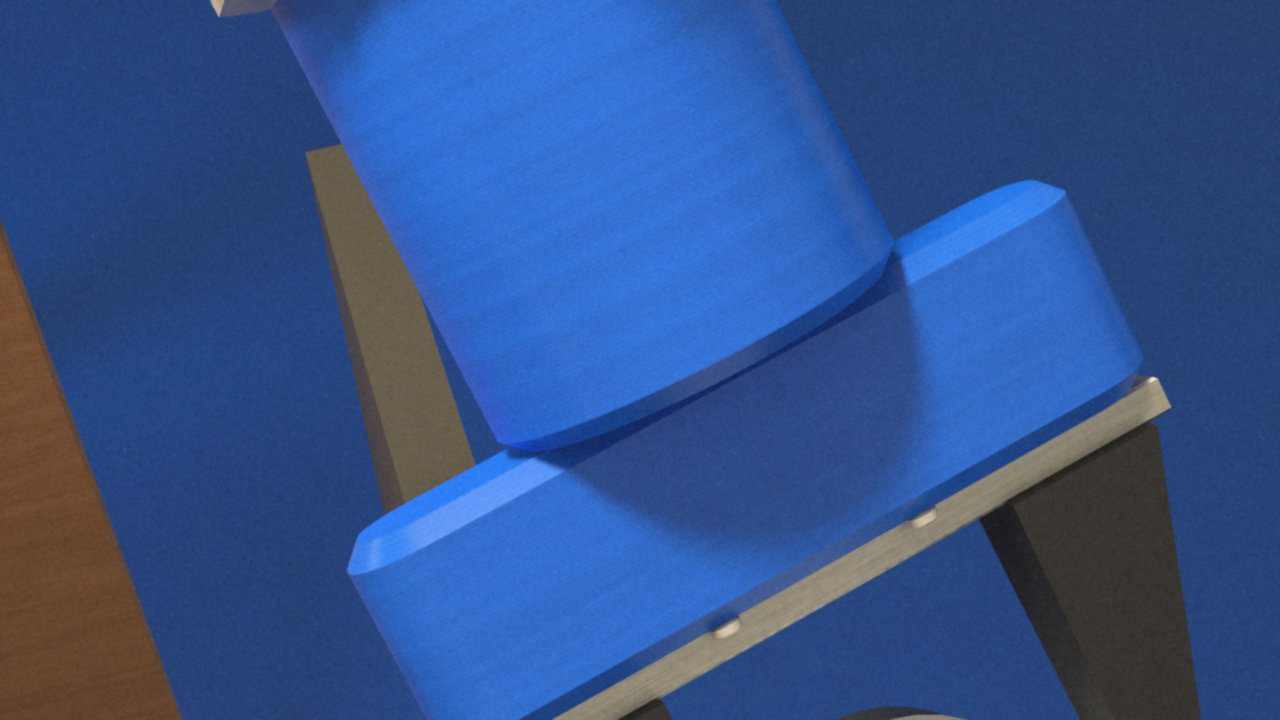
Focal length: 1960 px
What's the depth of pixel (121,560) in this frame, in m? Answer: 1.123 m
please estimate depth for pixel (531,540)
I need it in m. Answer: 0.280 m
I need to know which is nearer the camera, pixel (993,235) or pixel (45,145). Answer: pixel (993,235)
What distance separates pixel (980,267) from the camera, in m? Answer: 0.290 m
